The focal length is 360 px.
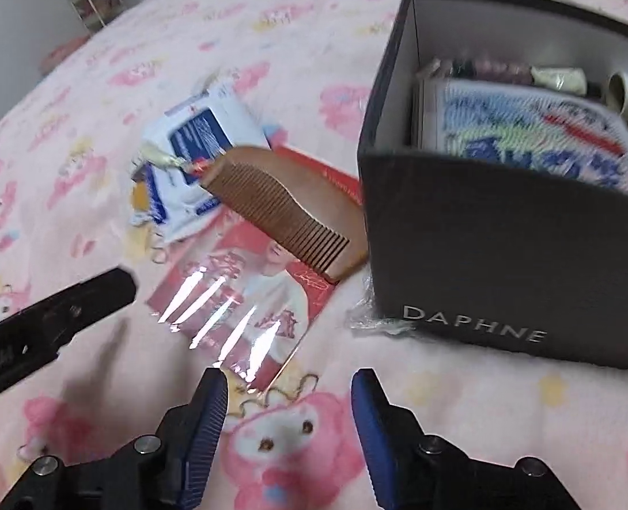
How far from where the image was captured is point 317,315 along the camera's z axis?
0.591 feet

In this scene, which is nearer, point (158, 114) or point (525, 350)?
point (525, 350)

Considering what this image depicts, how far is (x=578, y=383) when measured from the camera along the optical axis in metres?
0.131

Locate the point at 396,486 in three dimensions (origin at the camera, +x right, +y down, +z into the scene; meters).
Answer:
(0.019, 0.050, 0.065)

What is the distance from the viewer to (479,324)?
0.477 feet

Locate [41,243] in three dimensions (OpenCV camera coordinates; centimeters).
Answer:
(-25.7, -1.7, 26.5)

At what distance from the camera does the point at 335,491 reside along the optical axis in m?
0.130

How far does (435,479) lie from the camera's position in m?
0.065

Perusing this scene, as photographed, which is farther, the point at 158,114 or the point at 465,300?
the point at 158,114

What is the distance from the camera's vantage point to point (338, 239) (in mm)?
196

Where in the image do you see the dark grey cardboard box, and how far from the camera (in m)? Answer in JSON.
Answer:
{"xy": [552, 259], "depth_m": 0.098}

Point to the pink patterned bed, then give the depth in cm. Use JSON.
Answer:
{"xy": [504, 409], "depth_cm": 13.4}

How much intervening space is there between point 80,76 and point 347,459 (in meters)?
0.787

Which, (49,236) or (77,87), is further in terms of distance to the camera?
(77,87)

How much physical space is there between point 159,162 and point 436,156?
249 mm

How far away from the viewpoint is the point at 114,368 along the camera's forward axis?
183mm

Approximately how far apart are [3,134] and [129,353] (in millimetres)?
763

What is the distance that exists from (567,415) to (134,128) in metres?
0.435

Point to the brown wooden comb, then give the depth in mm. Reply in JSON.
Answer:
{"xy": [282, 203], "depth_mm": 210}

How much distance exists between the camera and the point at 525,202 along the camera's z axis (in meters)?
0.086
